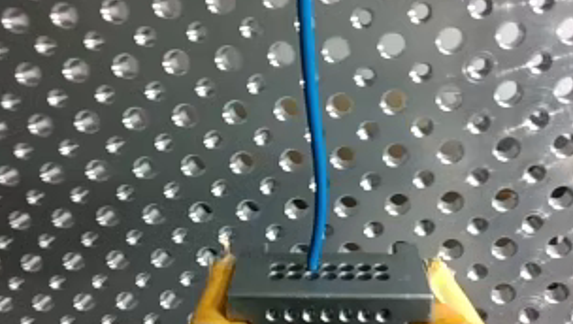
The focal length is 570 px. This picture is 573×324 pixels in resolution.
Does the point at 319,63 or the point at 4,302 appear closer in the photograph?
the point at 319,63

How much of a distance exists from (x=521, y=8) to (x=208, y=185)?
0.13 m

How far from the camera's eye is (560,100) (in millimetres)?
198

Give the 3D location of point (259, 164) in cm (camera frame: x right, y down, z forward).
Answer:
(-1.1, 0.1, 22.4)

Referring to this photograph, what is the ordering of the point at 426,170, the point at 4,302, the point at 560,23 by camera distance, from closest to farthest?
the point at 560,23 < the point at 426,170 < the point at 4,302

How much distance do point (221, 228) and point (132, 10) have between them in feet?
0.29

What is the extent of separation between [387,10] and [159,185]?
0.367 ft

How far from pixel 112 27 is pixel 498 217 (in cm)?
16.2

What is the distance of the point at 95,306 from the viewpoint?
0.840 ft

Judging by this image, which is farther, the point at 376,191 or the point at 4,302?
the point at 4,302

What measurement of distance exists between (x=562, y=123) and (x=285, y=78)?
101 mm

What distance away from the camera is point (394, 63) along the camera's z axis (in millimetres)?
204

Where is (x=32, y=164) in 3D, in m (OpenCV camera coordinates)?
(-0.104, 0.001, 0.241)

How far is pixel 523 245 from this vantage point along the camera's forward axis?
21.4cm

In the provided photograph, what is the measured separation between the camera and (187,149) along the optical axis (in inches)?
8.95

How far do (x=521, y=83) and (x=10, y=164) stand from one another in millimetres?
203

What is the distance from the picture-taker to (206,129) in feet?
0.73

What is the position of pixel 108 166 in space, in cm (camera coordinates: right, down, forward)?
(-7.2, 0.2, 23.5)

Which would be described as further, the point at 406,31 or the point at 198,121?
the point at 198,121

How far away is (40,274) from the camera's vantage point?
256 millimetres

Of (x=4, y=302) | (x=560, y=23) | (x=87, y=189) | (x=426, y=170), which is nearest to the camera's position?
(x=560, y=23)

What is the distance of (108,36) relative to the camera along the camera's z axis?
0.22 metres

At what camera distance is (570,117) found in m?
0.20
